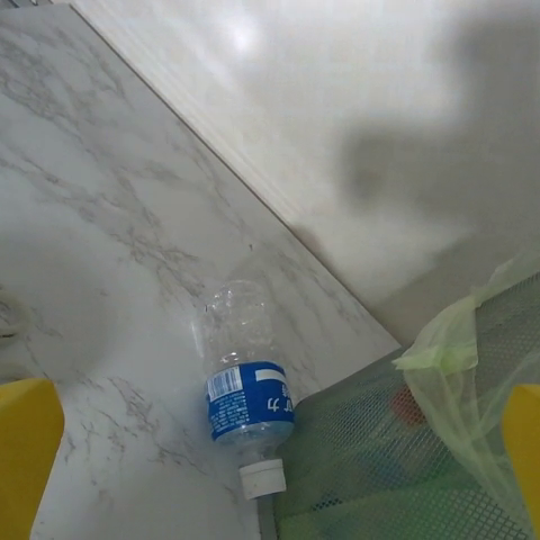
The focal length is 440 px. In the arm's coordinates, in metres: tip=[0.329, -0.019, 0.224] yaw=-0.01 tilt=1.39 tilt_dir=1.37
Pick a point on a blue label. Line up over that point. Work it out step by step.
Blue label: at (240, 384)
Where the gripper would land: left of the picture
Error right in the picture: about 0.116 m
Error up in the picture: about 0.120 m
Picture right, in the arm's axes = (cos(yaw), sin(yaw)) = (cos(-0.01), sin(-0.01)) = (1.000, -0.010)
Picture up, in the arm's axes = (-sin(yaw), cos(yaw)) = (0.010, 1.000)
Move = error right * picture right + error up * picture up = 0.116 * (1.000, -0.010) + 0.120 * (0.010, 1.000) = (0.117, 0.119) m
Goal = tip + move = (0.329, -0.019) + (0.117, 0.119) = (0.446, 0.100) m
Length of the move = sqrt(0.117^2 + 0.119^2) = 0.167 m
Lined up to begin with (within 0.02 m)? 0.167 >= 0.02, so no
